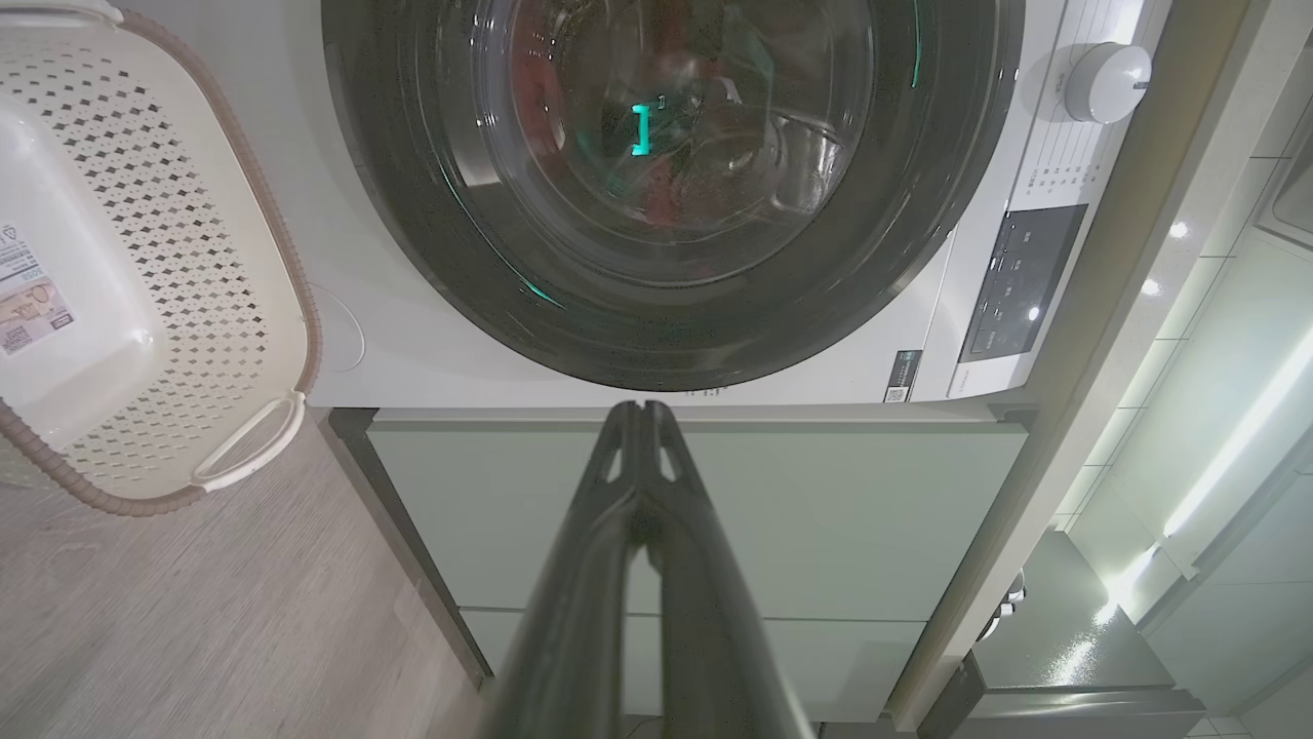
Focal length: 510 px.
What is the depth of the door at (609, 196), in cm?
40.4
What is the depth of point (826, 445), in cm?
56.7
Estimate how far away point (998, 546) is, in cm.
63.4
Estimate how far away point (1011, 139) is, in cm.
39.1
